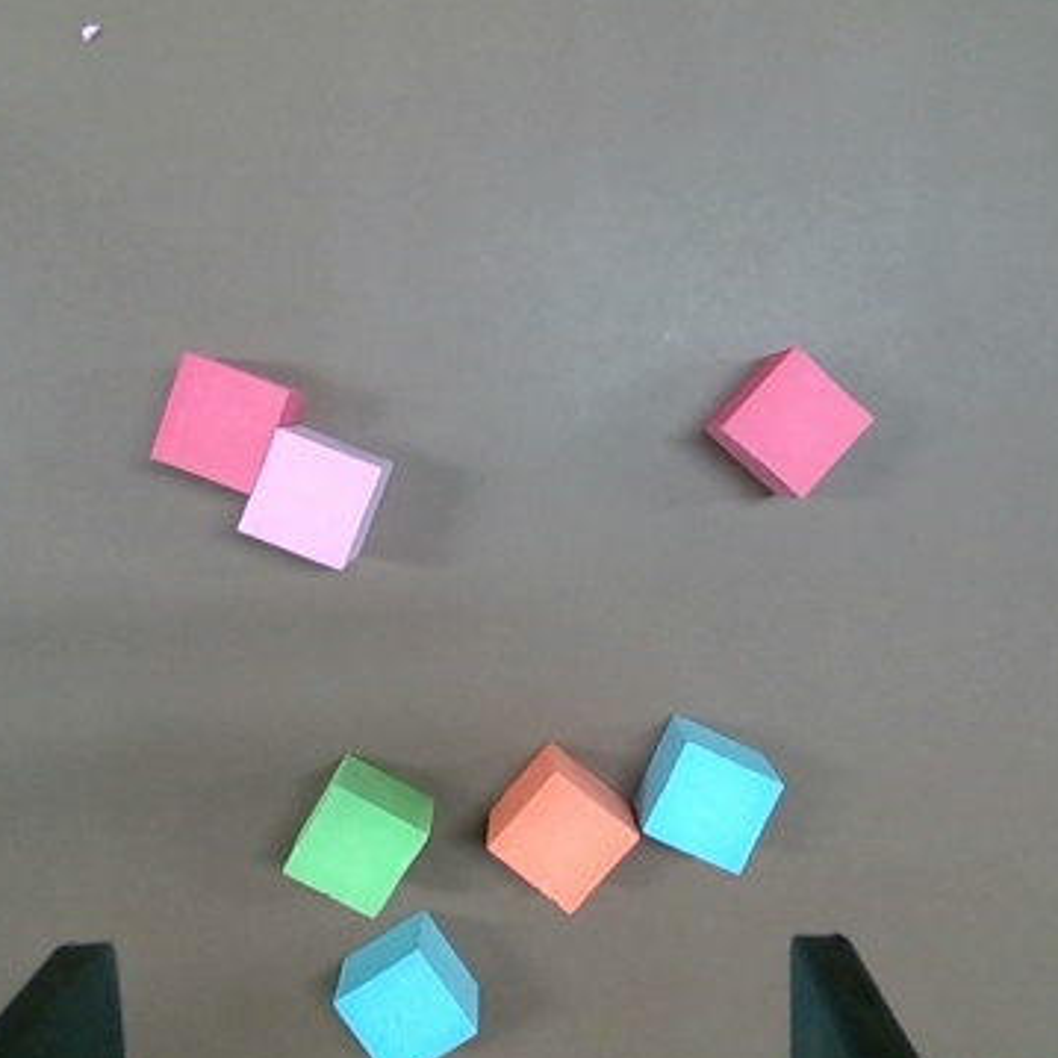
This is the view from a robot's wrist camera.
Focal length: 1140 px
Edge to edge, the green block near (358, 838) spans 6.0 cm.
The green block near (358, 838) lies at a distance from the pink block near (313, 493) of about 19.2 cm.
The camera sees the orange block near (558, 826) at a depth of 63.1 cm.
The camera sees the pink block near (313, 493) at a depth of 59.9 cm.
